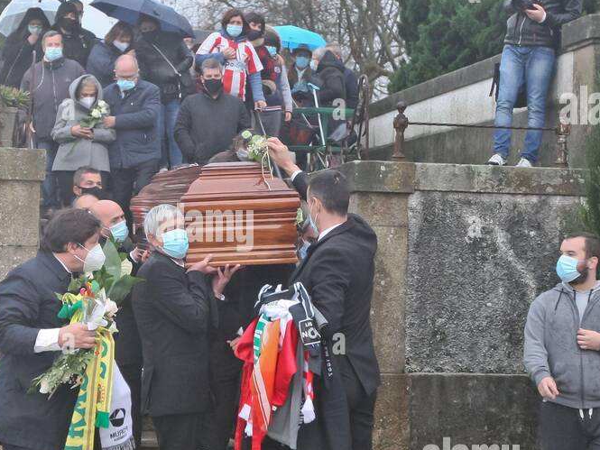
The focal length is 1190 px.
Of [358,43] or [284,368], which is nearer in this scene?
[284,368]

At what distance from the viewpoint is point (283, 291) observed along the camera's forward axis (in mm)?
5824

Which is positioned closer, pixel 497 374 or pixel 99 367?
pixel 99 367

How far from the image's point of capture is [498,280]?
920 centimetres

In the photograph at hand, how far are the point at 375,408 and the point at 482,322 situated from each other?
1.05m

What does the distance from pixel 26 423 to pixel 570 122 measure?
5783 mm

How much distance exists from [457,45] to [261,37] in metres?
5.13

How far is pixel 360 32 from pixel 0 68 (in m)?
12.8

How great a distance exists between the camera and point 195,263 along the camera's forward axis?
6106mm

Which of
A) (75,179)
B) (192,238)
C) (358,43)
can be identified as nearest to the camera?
(192,238)

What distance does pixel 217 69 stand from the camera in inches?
391

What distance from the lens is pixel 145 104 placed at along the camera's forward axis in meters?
10.0

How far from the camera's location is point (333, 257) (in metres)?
5.70

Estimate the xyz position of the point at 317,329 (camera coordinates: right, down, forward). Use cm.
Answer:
(8, 49, 562)

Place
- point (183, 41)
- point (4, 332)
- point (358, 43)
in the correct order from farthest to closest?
1. point (358, 43)
2. point (183, 41)
3. point (4, 332)

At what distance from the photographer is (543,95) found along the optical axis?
32.2 ft

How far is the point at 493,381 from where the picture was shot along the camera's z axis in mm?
9115

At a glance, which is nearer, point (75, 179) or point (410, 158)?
point (75, 179)

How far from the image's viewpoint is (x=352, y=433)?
19.2ft

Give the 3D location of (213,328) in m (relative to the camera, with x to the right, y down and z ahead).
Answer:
(-0.46, 0.55, 6.28)

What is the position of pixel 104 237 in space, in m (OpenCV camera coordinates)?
(-0.98, 0.06, 5.92)

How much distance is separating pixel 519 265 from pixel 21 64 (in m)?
5.85

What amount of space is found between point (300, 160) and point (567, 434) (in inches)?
225
